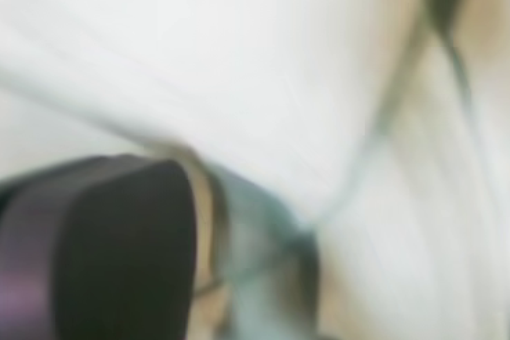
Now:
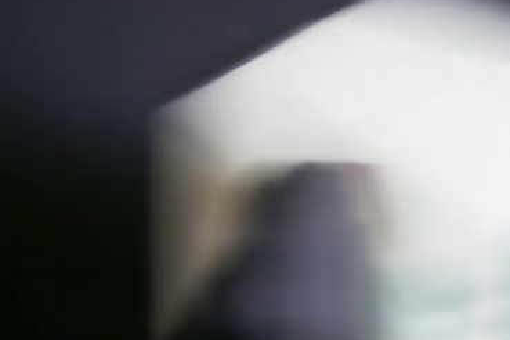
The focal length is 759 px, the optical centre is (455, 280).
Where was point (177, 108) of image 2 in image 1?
out of view
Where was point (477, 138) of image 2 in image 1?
out of view
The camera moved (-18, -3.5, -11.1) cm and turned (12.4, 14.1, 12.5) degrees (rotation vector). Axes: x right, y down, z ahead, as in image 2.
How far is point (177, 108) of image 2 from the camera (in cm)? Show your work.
Match in image 1: out of view, so can't triangulate
Depth ≈ 21.7 cm
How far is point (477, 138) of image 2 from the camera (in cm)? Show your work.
Match in image 1: out of view, so can't triangulate
Depth ≈ 17.0 cm
